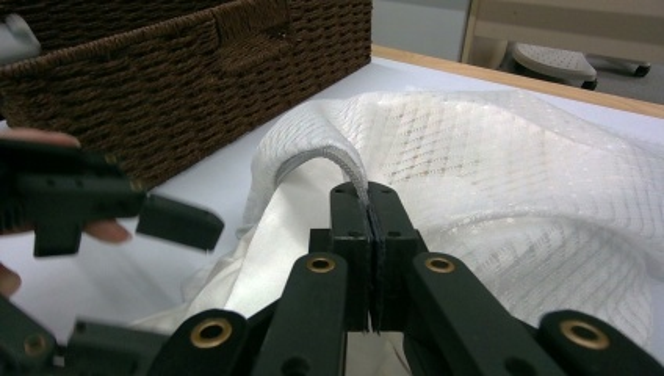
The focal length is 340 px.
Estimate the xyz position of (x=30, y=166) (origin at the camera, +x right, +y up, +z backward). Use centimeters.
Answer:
(-12.9, 0.9, -14.5)

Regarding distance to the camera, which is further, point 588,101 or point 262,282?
point 588,101

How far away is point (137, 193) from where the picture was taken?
0.164 m

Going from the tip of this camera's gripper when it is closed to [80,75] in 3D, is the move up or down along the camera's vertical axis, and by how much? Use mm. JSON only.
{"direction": "up", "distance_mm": 80}

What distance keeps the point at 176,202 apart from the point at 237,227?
0.075 meters

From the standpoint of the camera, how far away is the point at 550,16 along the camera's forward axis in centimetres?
114.2

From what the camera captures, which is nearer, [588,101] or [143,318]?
[143,318]

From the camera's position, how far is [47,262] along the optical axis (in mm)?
238

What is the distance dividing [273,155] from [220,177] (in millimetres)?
149

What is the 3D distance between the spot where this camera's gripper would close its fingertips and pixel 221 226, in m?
0.099

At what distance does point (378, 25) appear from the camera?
5.054 ft

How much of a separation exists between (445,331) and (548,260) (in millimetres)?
139

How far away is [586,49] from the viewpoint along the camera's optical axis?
3.732 ft

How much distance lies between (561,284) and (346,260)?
0.138 meters

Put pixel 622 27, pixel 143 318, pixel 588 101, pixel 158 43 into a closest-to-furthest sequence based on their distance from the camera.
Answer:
pixel 143 318
pixel 158 43
pixel 588 101
pixel 622 27

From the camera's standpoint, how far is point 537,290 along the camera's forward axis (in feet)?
0.523

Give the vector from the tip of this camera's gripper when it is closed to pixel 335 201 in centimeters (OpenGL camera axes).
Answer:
(-0.8, 0.3, 1.5)

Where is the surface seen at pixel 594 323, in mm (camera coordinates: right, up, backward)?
(43, -22, -55)

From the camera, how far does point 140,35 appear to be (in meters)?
0.238

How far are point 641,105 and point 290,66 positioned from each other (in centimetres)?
37.8

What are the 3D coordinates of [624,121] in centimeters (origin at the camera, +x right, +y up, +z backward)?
(27.5, 6.2, -31.7)

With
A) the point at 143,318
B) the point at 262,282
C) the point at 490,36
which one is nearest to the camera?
the point at 262,282

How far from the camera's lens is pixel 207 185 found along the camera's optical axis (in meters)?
0.290

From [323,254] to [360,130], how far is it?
13.5 centimetres

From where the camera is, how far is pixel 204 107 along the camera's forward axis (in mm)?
297

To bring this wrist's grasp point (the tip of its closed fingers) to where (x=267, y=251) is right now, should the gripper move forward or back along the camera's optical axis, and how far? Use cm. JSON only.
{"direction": "forward", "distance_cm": 2.6}

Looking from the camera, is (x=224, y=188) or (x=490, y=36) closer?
(x=224, y=188)
